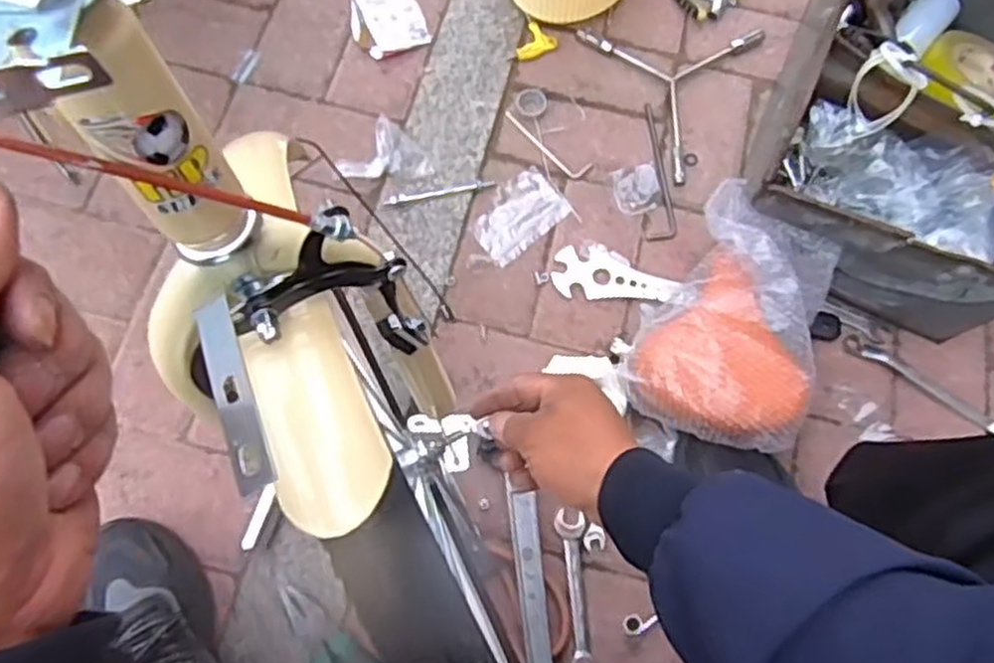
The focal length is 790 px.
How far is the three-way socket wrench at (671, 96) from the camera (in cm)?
98.2
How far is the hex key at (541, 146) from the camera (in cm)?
93.9
